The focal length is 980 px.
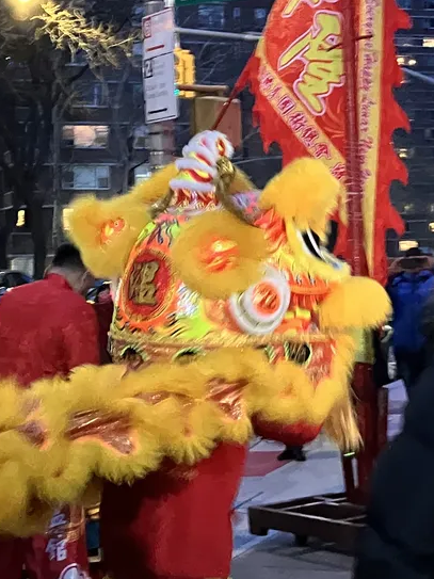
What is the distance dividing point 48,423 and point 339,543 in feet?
12.1

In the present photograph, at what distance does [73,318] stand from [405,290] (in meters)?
5.85

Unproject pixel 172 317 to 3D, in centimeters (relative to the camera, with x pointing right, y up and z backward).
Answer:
(-15, -9, -335)

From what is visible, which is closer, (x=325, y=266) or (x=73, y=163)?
(x=325, y=266)

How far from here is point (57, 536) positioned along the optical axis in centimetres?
424

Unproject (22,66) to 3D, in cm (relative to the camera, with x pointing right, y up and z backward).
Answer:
(-582, 668, -2892)

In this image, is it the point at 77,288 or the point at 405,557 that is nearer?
the point at 405,557

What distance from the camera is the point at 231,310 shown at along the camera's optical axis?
330 cm

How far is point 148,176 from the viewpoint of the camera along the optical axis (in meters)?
4.17

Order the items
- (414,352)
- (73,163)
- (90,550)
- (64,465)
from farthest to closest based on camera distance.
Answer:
(73,163), (414,352), (90,550), (64,465)

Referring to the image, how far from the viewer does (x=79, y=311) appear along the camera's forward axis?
14.0ft

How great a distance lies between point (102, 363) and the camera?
549 cm

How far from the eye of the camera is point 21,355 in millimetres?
4205

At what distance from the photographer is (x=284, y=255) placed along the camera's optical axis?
11.4 ft

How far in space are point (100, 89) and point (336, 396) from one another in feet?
108

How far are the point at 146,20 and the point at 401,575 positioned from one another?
19.9 ft

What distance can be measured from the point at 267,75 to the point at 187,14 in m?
25.5

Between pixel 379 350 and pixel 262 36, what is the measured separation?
3.38 m

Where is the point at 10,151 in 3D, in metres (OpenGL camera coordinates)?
(-6.68, 4.44, -31.24)

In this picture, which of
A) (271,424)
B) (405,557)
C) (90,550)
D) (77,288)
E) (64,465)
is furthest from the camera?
(90,550)

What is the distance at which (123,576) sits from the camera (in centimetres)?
327

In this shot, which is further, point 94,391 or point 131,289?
point 131,289

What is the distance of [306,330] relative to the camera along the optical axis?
3417 millimetres
